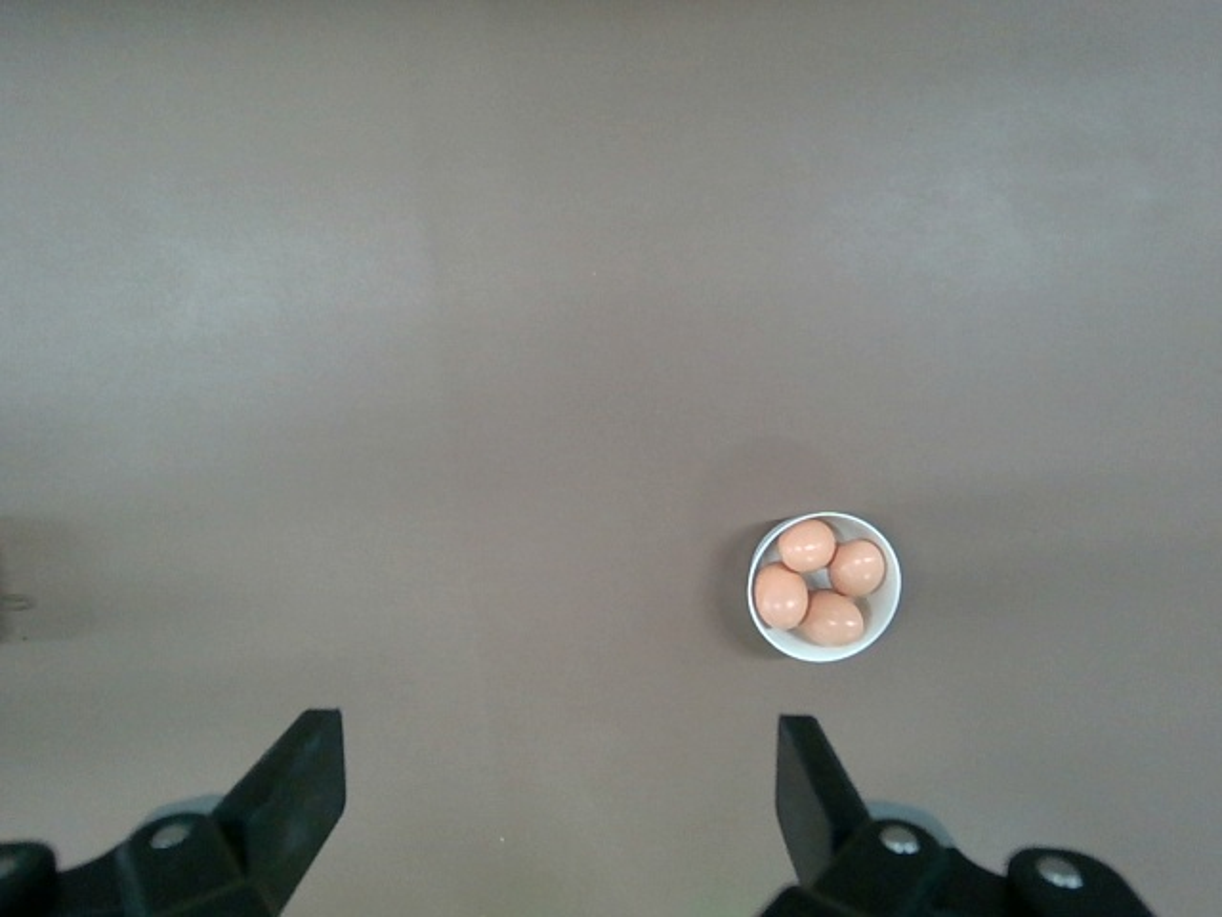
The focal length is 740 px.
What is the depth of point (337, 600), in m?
0.599
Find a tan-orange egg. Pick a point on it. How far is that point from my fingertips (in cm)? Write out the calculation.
Where the fingertips would meet: pixel (566, 730), depth ≈ 16.4 cm
Tan-orange egg: pixel (833, 621), depth ≈ 55.4 cm
Ahead = object depth - fingertip depth = 55.4 - 16.4 = 39.0 cm
Right of the fingertips ≈ 17.4 cm
Down from the fingertips ≈ 6.1 cm
Straight-line distance = √(ahead² + right² + down²) = √(39.0² + 17.4² + 6.1²) = 43.1 cm
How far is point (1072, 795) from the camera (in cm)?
63.8
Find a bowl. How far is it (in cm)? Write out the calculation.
Position in the image: (881, 606)
Edge pixels: (823, 512), (823, 661)
Span in pixels = 661 - 512 = 149 px
Real span ≈ 11.5 cm
Depth = focal length × real span / span in pixels = 740 × 11.5 / 149 = 57.1 cm
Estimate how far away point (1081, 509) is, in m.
0.605
